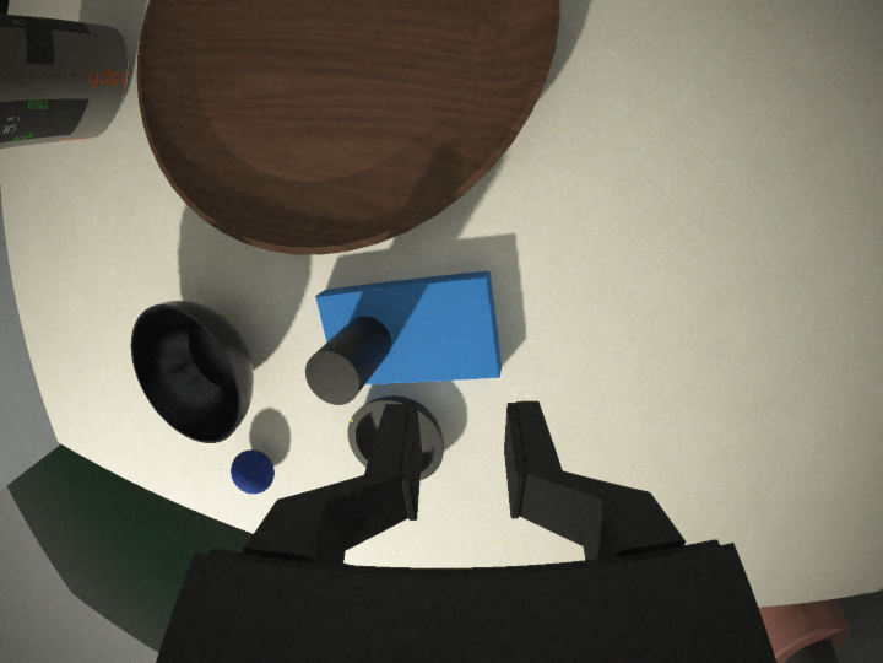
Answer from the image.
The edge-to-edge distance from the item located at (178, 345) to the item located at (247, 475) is 0.026 metres.
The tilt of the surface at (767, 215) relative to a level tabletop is 0 degrees.
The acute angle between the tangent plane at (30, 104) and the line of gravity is 0 degrees.
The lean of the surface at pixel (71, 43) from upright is 0 degrees.
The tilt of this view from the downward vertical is 24 degrees.
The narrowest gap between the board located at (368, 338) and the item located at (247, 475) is 0.082 metres.
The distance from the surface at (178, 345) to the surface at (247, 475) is 0.087 metres.
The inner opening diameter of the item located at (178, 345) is 0.077 metres.
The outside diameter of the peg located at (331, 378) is 0.023 metres.
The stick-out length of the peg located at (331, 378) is 0.040 metres.
